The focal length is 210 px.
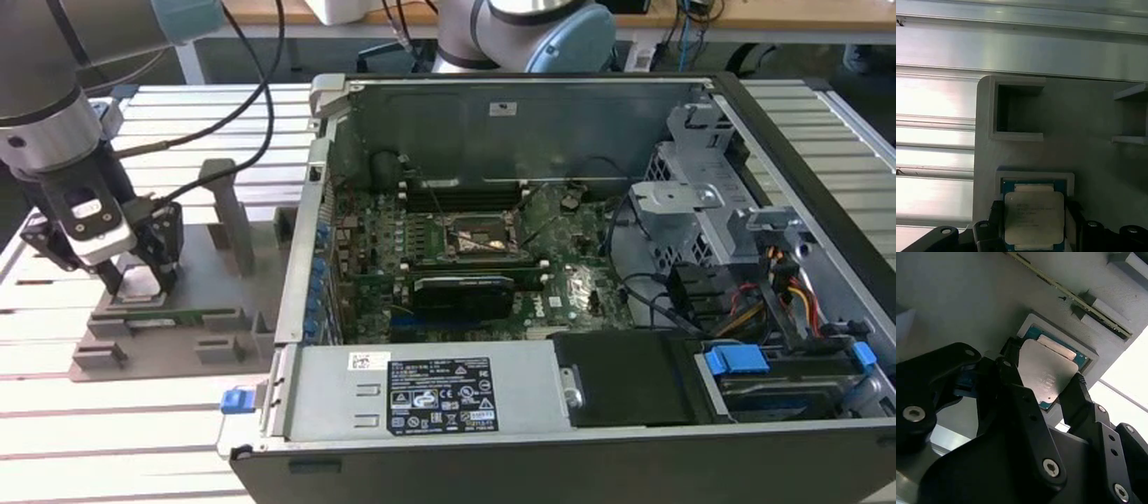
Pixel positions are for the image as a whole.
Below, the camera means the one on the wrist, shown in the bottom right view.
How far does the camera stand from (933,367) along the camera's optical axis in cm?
8.9

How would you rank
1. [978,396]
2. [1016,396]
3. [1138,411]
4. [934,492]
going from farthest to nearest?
1. [1138,411]
2. [978,396]
3. [1016,396]
4. [934,492]

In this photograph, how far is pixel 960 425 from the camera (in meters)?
0.194

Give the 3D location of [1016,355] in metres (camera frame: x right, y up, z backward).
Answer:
(-0.004, 0.014, -0.131)

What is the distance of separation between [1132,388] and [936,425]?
0.183 m

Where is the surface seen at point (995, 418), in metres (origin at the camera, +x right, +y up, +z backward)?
(-0.011, -0.018, -0.093)

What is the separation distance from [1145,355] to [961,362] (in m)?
0.137

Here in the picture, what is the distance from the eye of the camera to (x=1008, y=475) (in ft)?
0.216

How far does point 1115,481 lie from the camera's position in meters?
0.069

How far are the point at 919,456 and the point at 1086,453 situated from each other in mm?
64

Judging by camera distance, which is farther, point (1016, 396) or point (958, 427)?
point (958, 427)

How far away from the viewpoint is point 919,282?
0.135 meters

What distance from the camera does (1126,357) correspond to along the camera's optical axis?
0.159 m

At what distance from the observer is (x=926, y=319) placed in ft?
0.482

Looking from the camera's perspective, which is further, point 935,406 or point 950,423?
point 950,423

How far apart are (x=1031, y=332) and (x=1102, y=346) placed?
0.053 m

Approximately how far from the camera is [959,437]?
0.688 ft
